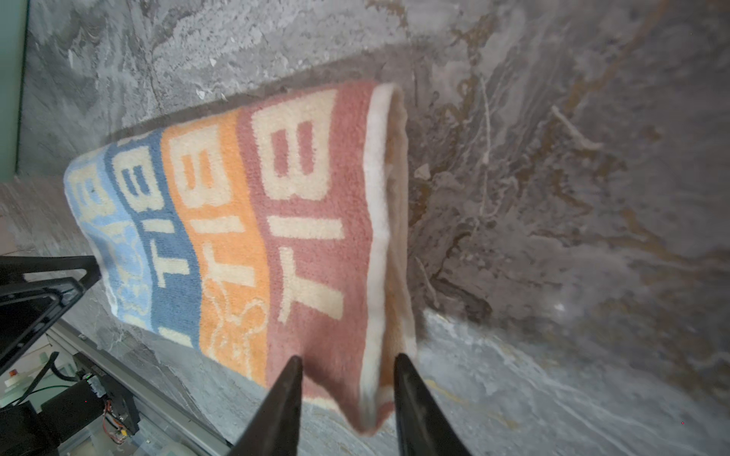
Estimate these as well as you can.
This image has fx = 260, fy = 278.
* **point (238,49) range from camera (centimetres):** 12.3
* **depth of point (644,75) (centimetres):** 6.6
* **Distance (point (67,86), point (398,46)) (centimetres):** 28.9
